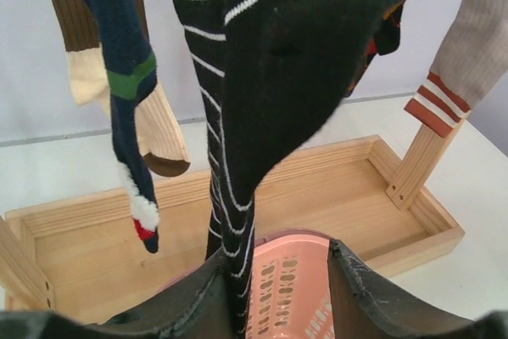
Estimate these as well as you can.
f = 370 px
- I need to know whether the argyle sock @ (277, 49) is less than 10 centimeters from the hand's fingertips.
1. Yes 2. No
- 1
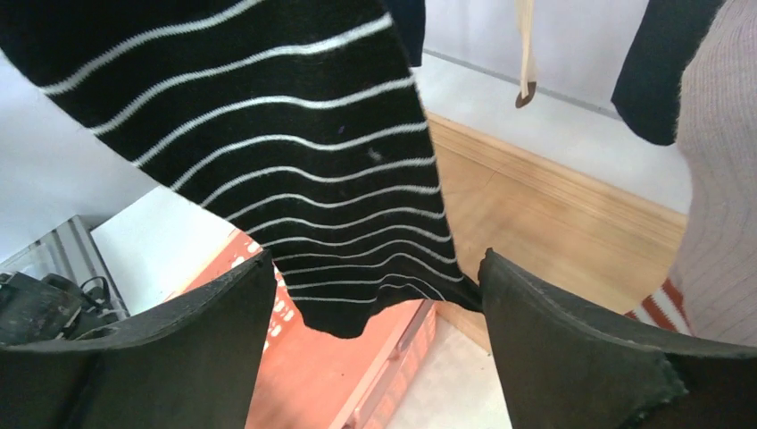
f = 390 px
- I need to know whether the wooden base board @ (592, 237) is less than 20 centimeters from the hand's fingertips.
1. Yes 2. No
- 2
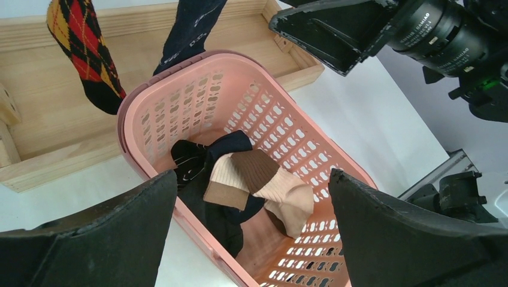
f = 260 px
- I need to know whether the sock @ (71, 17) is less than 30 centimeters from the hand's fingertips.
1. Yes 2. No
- 1
